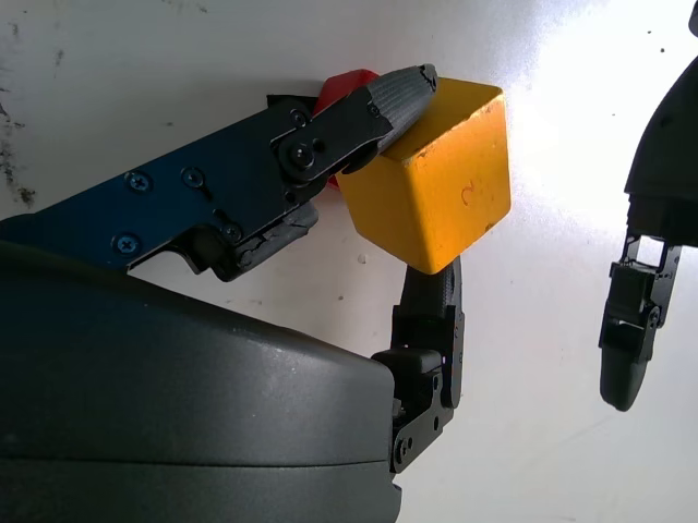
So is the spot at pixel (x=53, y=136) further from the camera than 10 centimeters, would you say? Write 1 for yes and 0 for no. 1
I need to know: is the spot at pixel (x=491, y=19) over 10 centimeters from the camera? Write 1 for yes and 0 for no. 1
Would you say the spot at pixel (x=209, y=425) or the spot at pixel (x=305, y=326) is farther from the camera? The spot at pixel (x=305, y=326).
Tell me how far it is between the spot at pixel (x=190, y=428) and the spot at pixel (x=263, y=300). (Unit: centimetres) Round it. 18 centimeters.
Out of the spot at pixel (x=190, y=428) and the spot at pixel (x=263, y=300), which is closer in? The spot at pixel (x=190, y=428).
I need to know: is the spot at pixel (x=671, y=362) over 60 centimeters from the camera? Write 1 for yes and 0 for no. 0
